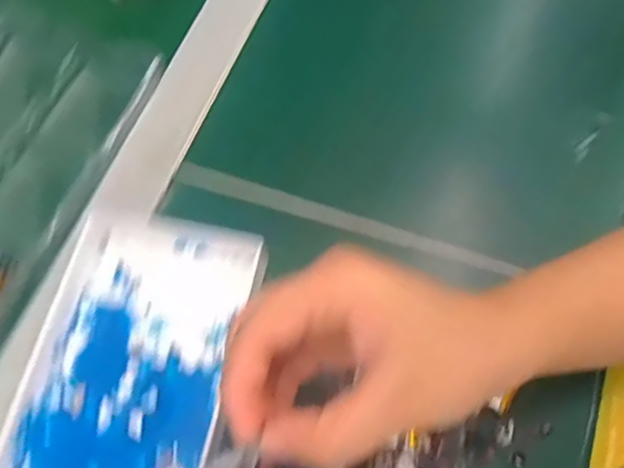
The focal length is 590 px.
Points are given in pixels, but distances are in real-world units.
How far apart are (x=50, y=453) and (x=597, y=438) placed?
0.942 feet

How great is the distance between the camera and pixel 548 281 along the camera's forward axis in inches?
10.06

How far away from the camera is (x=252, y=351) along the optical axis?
0.698 ft

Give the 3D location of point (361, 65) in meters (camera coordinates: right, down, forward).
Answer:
(0.072, -0.232, 0.823)

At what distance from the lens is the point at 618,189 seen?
0.726 meters

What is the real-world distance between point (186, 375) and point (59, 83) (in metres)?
0.221

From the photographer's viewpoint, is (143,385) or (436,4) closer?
(143,385)

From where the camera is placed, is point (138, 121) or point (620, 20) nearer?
point (138, 121)

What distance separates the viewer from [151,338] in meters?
0.333

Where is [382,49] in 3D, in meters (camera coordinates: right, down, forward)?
(0.097, -0.245, 0.791)

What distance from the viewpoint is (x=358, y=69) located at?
0.829m

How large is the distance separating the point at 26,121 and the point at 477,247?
67.6cm

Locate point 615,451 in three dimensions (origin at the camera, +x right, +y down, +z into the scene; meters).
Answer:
(0.162, 0.116, 0.289)

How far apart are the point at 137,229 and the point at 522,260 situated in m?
0.675

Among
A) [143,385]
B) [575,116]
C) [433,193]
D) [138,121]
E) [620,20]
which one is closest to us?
[143,385]

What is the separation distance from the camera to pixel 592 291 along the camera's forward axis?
244 mm

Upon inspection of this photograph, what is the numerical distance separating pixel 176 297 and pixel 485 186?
2.022 feet

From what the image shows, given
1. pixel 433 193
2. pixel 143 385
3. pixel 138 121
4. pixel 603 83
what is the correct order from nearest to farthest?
pixel 143 385 → pixel 138 121 → pixel 603 83 → pixel 433 193

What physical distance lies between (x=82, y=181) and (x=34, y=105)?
0.242 ft

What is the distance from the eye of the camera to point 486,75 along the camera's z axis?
0.730 meters

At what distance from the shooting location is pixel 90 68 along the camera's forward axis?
420 mm

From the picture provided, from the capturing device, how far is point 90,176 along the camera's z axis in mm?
381
